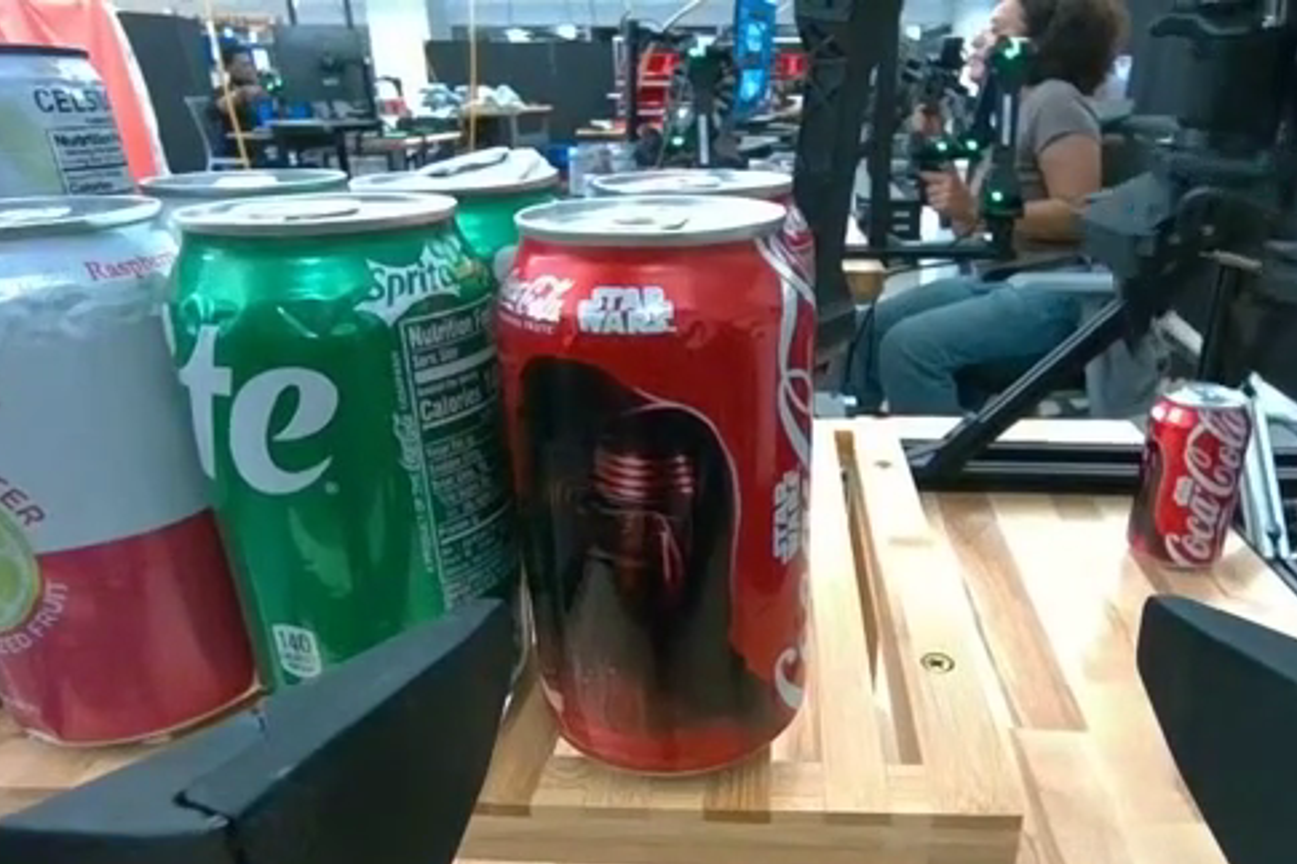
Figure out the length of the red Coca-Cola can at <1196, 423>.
13.1cm

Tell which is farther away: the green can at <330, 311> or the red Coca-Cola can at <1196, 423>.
the red Coca-Cola can

